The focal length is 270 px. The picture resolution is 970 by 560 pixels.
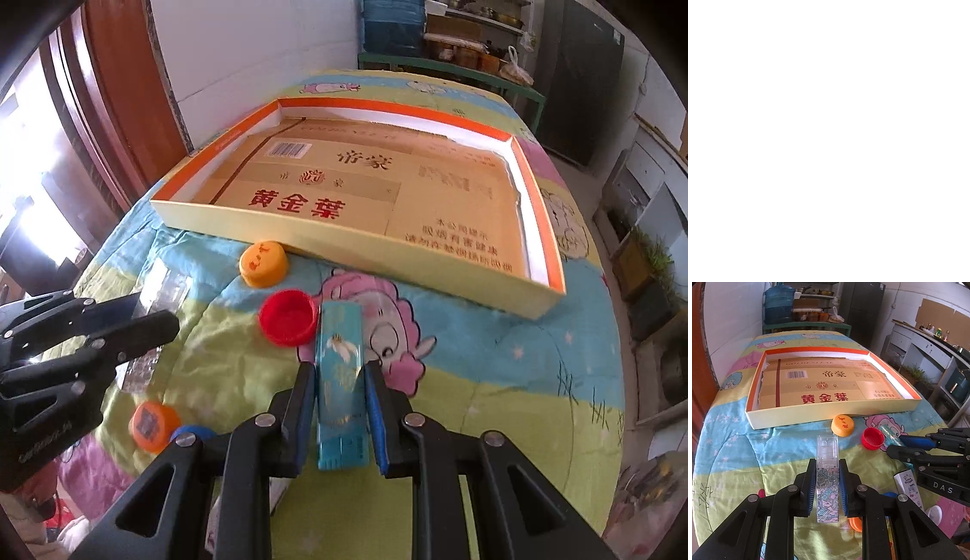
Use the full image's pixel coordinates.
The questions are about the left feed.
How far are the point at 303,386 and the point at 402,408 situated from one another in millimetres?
38

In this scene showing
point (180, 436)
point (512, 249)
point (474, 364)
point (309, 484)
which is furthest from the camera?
point (512, 249)

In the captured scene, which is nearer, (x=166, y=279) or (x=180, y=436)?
(x=180, y=436)

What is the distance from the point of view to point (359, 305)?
132 millimetres

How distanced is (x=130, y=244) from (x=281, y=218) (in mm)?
174

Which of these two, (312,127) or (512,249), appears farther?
(312,127)

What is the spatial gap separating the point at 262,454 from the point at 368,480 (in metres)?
0.061

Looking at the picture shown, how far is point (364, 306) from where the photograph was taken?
14.1 cm

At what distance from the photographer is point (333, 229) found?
0.429 feet

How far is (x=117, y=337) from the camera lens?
88 millimetres

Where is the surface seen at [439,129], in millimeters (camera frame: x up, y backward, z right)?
(197, -240, 114)

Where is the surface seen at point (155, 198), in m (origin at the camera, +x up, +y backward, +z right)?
(0.085, -0.167, -0.153)

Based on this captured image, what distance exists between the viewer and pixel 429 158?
8.36 inches

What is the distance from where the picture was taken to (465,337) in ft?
0.426

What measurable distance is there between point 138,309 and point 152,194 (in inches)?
7.68

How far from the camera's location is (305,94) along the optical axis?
1.198 feet

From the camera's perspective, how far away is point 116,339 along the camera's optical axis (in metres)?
0.087
